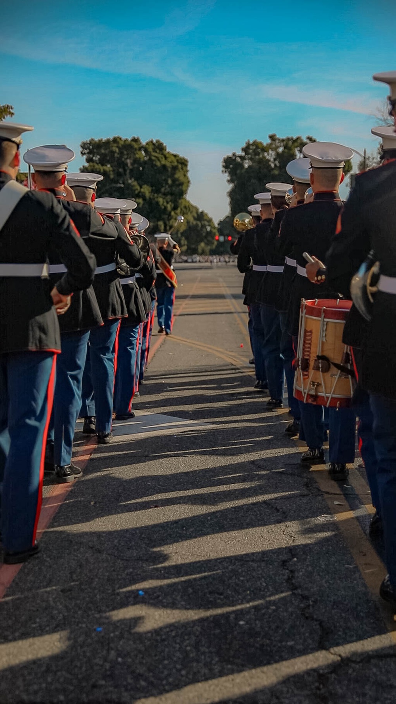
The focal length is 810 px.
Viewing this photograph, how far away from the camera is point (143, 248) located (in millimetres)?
8312

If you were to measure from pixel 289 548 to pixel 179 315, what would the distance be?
18.6 meters

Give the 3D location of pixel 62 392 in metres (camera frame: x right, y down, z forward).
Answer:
(-0.97, 0.29, 5.81)

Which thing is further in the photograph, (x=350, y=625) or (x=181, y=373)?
(x=181, y=373)

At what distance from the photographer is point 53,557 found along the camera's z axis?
4.23 meters

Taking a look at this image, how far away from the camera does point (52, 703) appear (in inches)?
113

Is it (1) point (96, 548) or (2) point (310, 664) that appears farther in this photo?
(1) point (96, 548)

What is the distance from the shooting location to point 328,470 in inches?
229

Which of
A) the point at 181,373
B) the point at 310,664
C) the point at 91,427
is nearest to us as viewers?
the point at 310,664

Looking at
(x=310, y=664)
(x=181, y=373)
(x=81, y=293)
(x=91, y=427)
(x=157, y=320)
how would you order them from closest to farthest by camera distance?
(x=310, y=664) < (x=81, y=293) < (x=91, y=427) < (x=181, y=373) < (x=157, y=320)

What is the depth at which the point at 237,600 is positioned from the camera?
12.2ft

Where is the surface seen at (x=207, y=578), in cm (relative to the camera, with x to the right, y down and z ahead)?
(5, 111, 395)

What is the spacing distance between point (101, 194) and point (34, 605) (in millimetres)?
71595

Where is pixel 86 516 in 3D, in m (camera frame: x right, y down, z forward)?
(-0.68, 1.00, 4.94)

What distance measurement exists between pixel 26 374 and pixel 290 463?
2.61 metres

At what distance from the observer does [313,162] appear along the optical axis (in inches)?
223

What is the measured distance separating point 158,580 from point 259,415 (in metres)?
4.24

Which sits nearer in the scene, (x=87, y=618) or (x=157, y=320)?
(x=87, y=618)

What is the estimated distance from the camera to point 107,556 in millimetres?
4223

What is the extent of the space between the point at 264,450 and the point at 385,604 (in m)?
2.93

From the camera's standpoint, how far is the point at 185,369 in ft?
38.1

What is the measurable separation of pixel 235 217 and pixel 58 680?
953cm

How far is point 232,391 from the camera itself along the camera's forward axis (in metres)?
9.63
